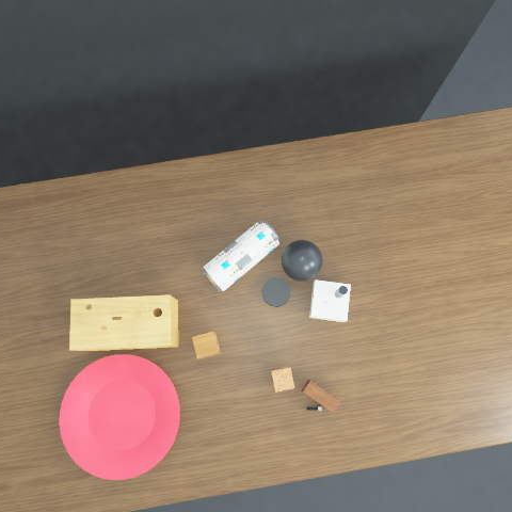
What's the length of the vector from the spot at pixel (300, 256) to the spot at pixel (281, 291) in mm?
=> Approximately 81 mm.
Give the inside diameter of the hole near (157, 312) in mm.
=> Approximately 14 mm.
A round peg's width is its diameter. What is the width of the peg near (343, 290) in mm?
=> Approximately 14 mm.
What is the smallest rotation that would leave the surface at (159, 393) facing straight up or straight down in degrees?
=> Approximately 19°.
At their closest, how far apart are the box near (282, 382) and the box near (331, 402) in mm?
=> Approximately 19 mm.
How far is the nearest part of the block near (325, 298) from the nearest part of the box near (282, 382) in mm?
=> Approximately 89 mm.
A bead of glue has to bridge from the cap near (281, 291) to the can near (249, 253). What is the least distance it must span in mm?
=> Approximately 34 mm.
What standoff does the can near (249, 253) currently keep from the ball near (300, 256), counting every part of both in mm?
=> Approximately 13 mm.
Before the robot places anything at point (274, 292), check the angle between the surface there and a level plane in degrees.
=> Approximately 0°.
